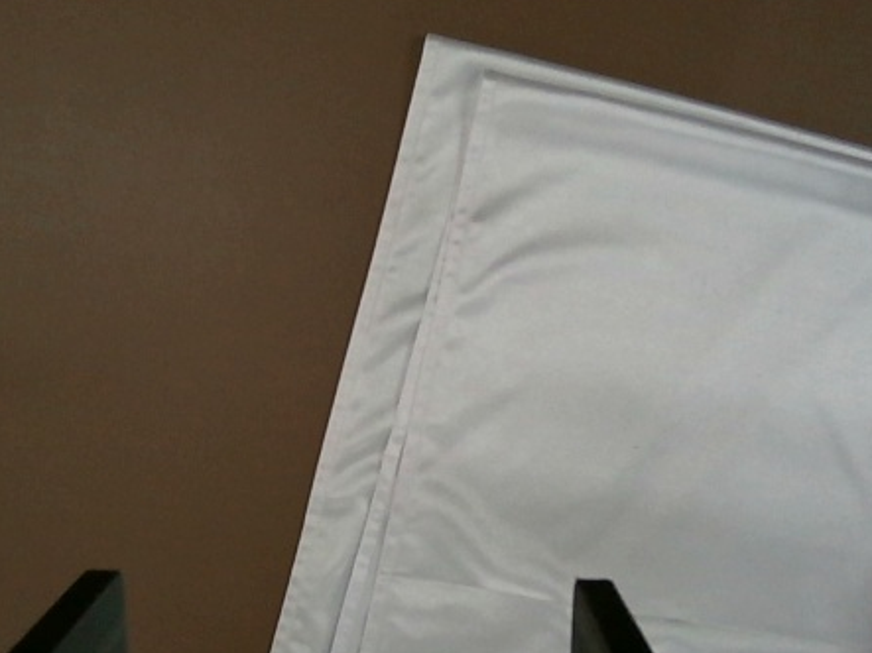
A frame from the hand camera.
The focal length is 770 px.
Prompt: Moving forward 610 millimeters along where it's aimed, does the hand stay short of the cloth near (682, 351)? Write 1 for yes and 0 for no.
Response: 0

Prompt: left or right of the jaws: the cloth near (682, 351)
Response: right

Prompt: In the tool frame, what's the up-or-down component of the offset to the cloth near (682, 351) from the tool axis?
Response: 11 millimeters up

